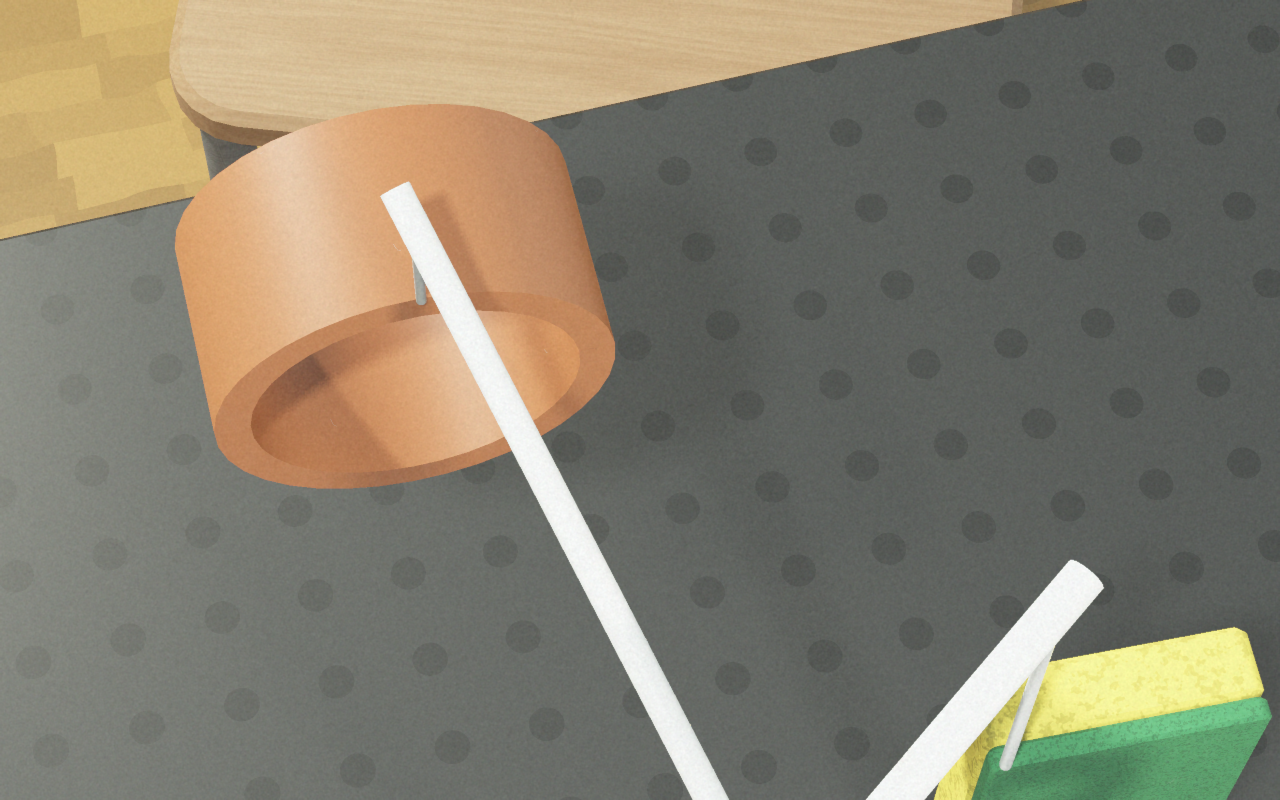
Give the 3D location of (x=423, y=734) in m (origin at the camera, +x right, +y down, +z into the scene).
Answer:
(-0.070, 0.107, 1.063)

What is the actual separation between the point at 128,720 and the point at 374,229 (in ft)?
1.285

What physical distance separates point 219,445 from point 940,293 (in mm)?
439

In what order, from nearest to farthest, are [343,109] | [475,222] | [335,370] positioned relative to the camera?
[475,222], [335,370], [343,109]

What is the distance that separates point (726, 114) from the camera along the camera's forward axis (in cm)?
116.4

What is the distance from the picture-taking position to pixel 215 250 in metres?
0.732

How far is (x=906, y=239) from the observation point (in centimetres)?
114.4

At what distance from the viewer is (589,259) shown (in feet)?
2.456

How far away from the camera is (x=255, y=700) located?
3.501 ft

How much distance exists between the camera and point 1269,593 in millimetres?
1089

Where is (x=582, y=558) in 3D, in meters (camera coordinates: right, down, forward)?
(-0.012, 0.032, 0.678)

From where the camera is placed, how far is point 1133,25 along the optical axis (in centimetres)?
118.3

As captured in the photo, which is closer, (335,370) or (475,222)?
(475,222)

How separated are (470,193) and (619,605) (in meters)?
0.103

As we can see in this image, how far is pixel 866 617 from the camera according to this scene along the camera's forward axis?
3.554 feet

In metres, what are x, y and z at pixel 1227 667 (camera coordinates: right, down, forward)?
(0.144, 0.066, 0.812)

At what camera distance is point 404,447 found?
2.571 ft

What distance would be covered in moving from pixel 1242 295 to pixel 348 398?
44.8cm

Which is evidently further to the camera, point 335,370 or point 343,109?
point 343,109

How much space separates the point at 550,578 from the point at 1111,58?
0.924 ft

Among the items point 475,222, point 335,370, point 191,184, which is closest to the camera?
point 475,222

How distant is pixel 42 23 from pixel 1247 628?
1360 mm

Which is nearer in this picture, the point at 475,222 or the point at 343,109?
the point at 475,222
